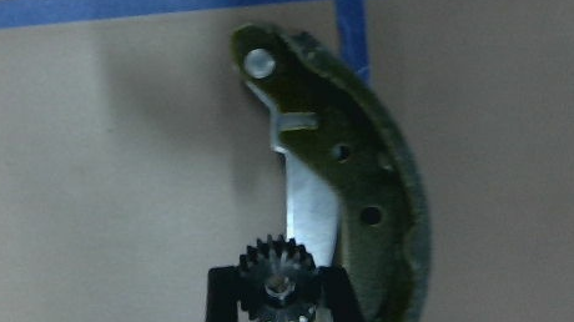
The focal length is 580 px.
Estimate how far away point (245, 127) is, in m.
0.215
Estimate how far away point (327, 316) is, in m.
0.134
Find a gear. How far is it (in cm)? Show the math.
Location: (280, 281)
Edges: (242, 287), (318, 280)
Size in the image = sqrt((318 - 242)^2 + (287 - 280)^2) = 76 px
Actual size: about 2.0 cm
Depth = focal length * actual size / size in the image = 580 * 2.0 / 76 = 15.3 cm
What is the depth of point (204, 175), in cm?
22.0
